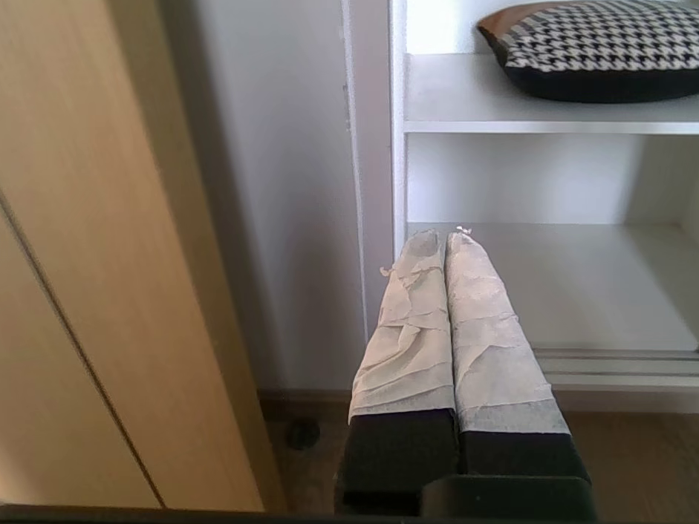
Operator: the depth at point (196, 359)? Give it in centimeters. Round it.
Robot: 37 cm, roughly.
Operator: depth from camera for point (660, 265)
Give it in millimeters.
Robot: Roughly 1110 mm.
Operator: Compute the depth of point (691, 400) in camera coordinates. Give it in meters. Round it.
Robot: I'd say 0.84 m.
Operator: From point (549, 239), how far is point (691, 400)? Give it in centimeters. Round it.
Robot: Estimated: 52 cm.
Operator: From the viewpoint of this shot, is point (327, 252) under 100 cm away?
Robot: Yes
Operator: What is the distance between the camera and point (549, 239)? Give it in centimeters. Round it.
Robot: It's about 124 cm away.
